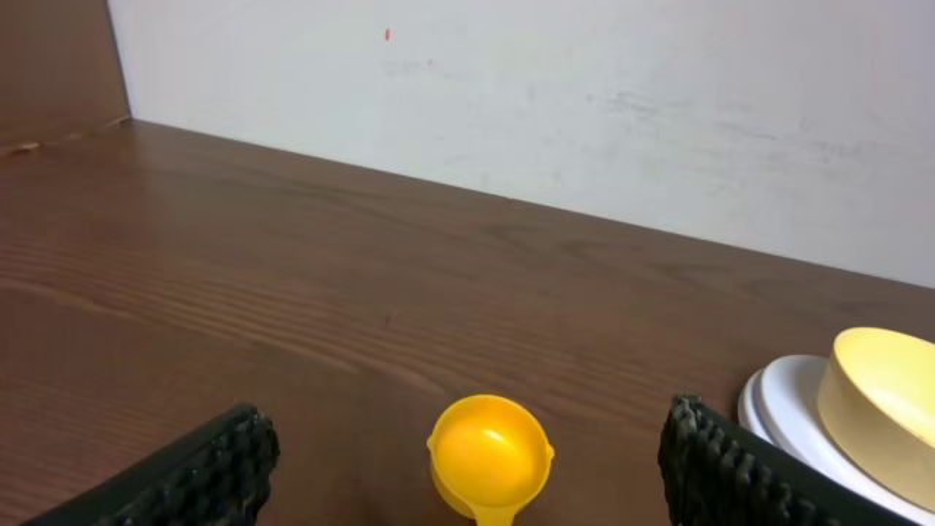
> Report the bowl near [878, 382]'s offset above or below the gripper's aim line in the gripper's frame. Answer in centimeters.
13.6 cm down
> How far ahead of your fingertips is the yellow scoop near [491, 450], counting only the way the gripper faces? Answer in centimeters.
12.6 cm
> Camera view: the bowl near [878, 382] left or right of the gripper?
right
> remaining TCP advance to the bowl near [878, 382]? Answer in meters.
0.175 m
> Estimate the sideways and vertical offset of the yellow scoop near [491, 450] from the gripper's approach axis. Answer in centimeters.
1.2 cm right; 14.4 cm down
